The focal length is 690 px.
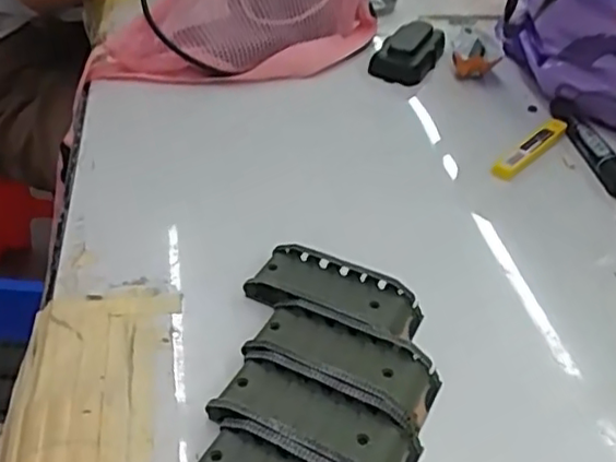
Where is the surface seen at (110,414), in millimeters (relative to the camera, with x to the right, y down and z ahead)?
(-96, 90, 327)

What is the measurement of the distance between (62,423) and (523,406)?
0.770 feet

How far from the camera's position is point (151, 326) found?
0.384 meters

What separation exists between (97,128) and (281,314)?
318 millimetres

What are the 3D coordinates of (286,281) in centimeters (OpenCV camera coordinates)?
(-1.3, 3.0, 40.7)

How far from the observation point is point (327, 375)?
0.346 meters

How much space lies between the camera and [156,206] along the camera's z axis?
68.0 centimetres

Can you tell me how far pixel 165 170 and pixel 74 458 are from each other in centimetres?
39.8

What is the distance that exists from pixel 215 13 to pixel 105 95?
0.162 m

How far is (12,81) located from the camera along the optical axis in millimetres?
867

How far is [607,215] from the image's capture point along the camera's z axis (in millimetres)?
522

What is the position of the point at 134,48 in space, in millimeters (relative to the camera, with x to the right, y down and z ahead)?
(-157, -165, 619)

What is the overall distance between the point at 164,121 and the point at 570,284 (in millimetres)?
376

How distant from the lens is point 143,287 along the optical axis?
410mm

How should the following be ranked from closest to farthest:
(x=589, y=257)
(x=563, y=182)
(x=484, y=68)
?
(x=589, y=257) < (x=563, y=182) < (x=484, y=68)

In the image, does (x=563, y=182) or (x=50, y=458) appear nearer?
(x=50, y=458)

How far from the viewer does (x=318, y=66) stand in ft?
2.197

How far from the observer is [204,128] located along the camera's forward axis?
0.654 m

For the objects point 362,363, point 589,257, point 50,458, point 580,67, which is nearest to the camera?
point 50,458

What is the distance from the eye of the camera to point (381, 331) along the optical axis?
1.247ft

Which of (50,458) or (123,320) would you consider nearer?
(50,458)

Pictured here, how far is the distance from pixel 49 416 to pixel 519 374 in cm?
24.6

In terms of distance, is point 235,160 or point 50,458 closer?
point 50,458
